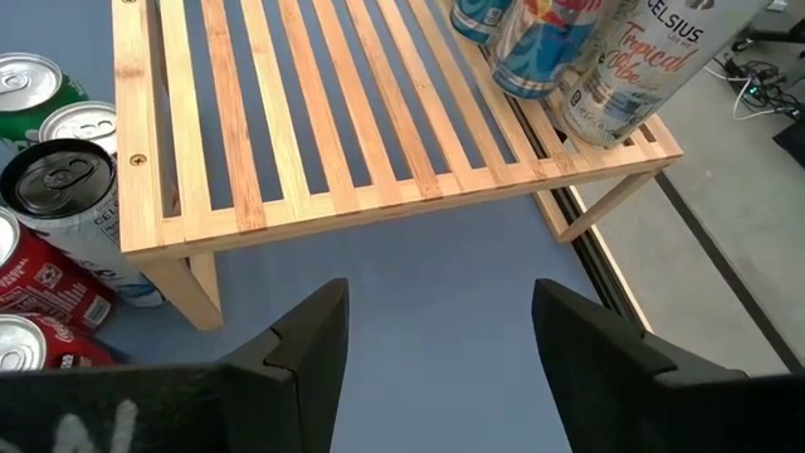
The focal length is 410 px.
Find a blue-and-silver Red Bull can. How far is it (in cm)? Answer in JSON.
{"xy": [549, 25], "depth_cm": 25.1}
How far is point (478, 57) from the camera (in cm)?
32.7
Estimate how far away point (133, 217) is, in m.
0.211
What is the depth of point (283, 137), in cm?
25.3
